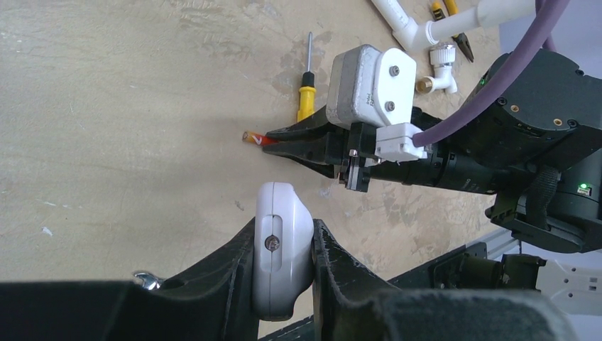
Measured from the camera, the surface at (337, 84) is 6.7 in away.
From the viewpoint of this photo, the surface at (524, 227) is 8.6 in away.
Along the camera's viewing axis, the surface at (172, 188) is 10.4 in out.
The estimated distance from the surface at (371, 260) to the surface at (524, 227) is 8.9 in.
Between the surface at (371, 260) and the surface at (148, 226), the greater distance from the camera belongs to the surface at (371, 260).
